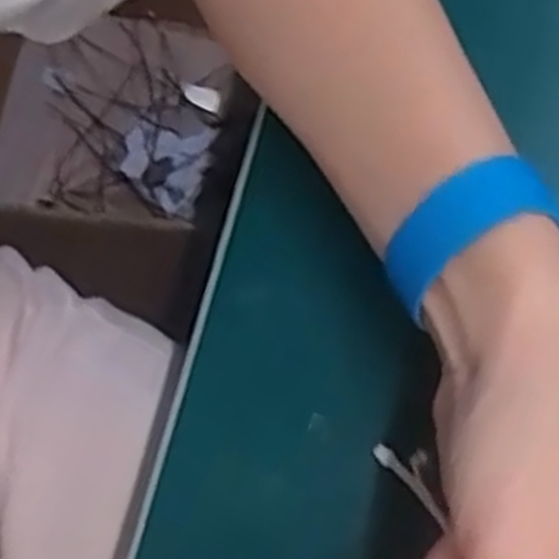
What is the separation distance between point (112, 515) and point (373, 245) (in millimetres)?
209

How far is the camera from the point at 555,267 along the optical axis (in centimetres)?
21.5

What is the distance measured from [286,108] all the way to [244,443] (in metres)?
0.103

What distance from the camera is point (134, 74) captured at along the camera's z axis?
1.104 m

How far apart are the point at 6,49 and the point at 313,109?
918mm

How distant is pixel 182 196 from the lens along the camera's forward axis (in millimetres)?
1065

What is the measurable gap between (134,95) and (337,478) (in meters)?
0.883

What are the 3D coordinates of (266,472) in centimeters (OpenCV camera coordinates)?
(-0.3, 5.7, 28.4)

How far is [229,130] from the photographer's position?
1.093m

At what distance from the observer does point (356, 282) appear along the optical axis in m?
0.277

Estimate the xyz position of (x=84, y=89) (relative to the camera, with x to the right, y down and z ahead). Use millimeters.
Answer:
(-219, -217, 1095)

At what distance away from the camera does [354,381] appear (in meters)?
0.277

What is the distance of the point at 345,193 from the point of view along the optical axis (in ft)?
0.884

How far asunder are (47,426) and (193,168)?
26.43 inches

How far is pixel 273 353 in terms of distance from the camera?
0.960 feet

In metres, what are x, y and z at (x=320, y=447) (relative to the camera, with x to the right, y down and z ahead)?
(0.013, 0.050, 0.280)

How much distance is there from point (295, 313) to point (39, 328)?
0.629 ft

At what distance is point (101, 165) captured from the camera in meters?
1.077
